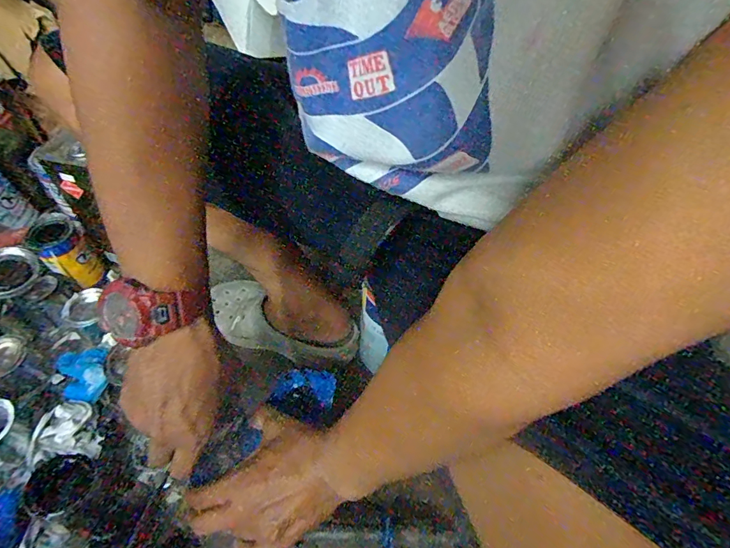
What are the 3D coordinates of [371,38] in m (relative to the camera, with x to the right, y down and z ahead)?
(0.003, -0.120, 0.211)

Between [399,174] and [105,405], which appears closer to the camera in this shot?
[399,174]

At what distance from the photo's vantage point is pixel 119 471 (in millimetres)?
556

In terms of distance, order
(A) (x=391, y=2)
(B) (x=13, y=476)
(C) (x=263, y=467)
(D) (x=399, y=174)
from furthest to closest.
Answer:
1. (B) (x=13, y=476)
2. (C) (x=263, y=467)
3. (D) (x=399, y=174)
4. (A) (x=391, y=2)

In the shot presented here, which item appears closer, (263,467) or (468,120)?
(468,120)

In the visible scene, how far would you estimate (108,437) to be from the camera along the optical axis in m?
0.576

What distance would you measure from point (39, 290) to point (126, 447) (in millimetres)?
303

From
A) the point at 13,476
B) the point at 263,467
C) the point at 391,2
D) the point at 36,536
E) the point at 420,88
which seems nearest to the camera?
the point at 391,2

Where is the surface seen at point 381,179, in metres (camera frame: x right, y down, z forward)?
(0.011, -0.064, 0.284)

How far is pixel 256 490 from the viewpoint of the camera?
36.5 cm

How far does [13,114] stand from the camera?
740mm

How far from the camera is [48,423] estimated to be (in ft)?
1.812

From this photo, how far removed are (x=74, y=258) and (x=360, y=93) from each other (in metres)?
0.665

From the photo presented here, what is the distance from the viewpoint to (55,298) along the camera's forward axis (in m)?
0.655

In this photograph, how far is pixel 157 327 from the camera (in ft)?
0.975

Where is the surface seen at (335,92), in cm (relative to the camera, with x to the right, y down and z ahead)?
(-1.9, -11.1, 25.4)

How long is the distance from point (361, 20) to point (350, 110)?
0.051 meters

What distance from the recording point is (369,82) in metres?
0.228

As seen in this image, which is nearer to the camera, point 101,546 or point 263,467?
point 263,467

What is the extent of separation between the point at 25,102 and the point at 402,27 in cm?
88.7

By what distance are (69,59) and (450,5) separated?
0.224 meters

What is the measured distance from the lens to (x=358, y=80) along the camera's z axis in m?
0.233

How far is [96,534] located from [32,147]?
0.708 metres
